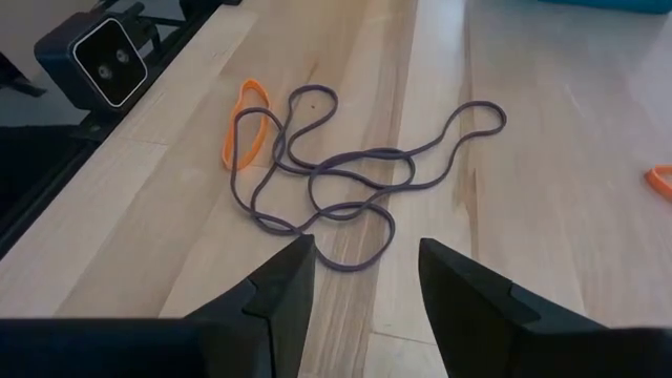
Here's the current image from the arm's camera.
Q: Distance between the point at [510, 71] and the point at [459, 200] please
Use millimetres.
A: ~132 millimeters
Q: How far does the point at [461, 350] sit from the point at [347, 321]? Use millimetres.
A: ~78 millimeters
Q: which is deeper the point at [461, 350] or the point at [8, 189]
A: the point at [8, 189]
